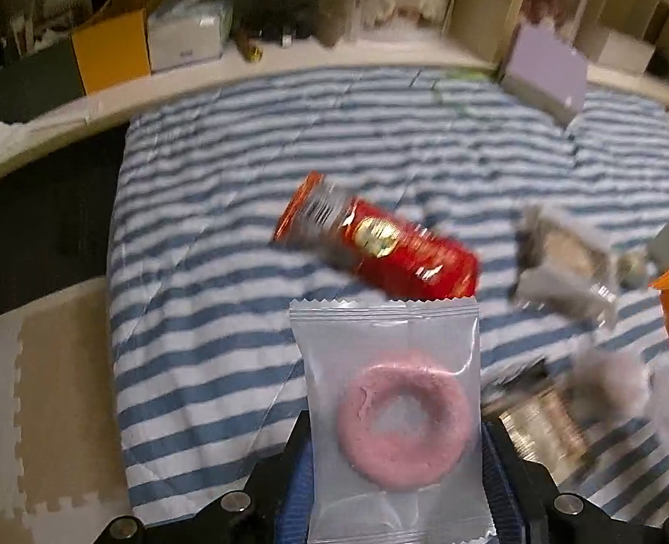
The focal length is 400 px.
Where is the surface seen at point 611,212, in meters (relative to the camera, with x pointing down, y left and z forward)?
(-0.071, -0.279, 0.364)

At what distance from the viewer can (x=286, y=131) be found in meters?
0.363

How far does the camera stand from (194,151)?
34.5cm

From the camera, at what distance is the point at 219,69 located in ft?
1.437

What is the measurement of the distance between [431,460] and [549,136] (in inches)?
17.02

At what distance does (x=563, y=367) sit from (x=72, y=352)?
0.625 meters

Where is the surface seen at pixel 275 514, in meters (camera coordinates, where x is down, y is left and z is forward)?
(0.045, 0.013, 0.070)

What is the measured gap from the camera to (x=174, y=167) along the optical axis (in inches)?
13.15

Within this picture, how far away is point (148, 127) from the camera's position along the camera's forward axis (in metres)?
0.371

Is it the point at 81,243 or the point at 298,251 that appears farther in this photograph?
the point at 81,243

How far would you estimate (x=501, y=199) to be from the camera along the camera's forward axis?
1.119 ft

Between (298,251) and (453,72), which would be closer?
(298,251)

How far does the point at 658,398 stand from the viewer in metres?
0.252

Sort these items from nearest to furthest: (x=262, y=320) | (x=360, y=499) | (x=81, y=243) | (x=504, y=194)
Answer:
(x=360, y=499), (x=262, y=320), (x=504, y=194), (x=81, y=243)

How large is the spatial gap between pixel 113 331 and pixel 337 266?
16.3 cm

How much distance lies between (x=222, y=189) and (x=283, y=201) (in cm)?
5.2

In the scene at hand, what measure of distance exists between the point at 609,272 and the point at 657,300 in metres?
0.085

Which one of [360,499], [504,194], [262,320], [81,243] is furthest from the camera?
[81,243]

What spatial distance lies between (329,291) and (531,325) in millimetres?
146

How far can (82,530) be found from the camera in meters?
0.378

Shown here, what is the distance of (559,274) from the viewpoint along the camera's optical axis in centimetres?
27.8

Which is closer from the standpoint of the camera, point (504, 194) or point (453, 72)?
point (504, 194)

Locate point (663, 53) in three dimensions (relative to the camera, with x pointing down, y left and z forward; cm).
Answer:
(-59.7, -77.1, 70.4)
